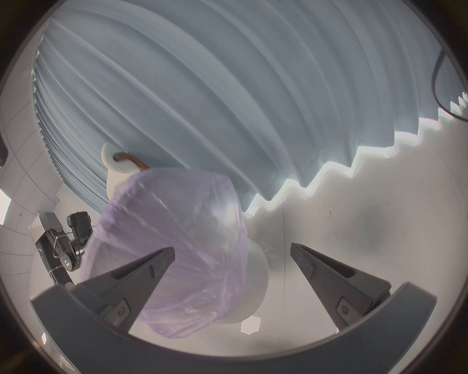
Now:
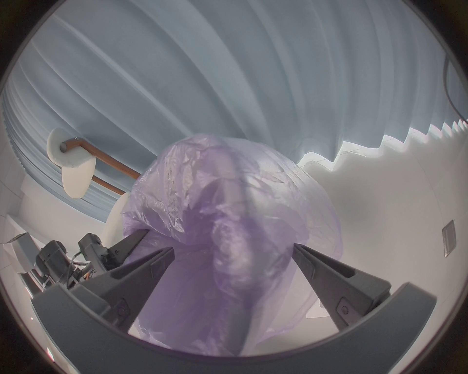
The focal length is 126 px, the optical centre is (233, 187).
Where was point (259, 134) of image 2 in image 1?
[277, 149]
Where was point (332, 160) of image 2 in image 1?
[349, 165]
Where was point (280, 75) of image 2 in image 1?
[286, 97]
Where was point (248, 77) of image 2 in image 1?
[260, 104]
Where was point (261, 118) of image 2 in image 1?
[275, 135]
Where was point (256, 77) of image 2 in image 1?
[266, 102]
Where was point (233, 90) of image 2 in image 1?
[250, 115]
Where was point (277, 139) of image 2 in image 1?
[292, 152]
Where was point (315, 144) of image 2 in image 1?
[330, 153]
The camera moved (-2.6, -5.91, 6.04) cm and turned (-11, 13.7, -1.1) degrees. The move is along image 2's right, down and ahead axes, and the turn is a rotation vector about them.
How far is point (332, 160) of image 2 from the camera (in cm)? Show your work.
In image 1: (349, 165)
Lens distortion: too large to triangulate
Estimated depth ≈ 47.1 cm
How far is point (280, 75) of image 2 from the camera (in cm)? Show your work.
In image 1: (286, 97)
Lens distortion: too large to triangulate
Estimated depth ≈ 27.4 cm
